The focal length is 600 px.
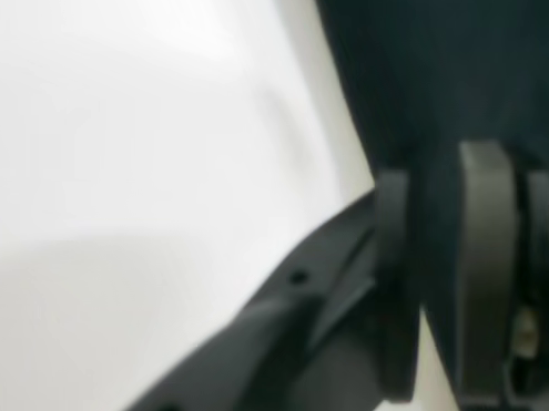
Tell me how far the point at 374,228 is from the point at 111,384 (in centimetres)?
9.4

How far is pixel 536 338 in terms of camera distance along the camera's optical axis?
86 mm

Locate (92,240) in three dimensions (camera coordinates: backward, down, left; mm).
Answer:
(-163, 9, 41)

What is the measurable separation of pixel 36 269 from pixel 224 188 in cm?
4.6

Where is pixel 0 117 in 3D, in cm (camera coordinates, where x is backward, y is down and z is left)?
(-16.3, -2.0, 5.9)

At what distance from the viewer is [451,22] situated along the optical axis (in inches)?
6.20

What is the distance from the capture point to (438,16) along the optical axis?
0.516 feet

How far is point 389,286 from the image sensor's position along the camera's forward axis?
88 mm

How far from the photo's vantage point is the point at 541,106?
6.26 inches

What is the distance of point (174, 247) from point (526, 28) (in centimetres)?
11.1

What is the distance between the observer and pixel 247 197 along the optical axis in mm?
163

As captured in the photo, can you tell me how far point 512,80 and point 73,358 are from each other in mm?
132

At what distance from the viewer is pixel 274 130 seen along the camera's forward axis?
16.2 centimetres

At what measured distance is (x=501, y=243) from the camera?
8.6 centimetres

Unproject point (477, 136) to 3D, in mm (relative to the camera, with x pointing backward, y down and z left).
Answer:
(-158, -19, -55)

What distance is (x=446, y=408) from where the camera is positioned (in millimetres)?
163

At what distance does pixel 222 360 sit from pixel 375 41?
0.108 metres

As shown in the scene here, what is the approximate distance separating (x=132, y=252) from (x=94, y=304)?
15 mm
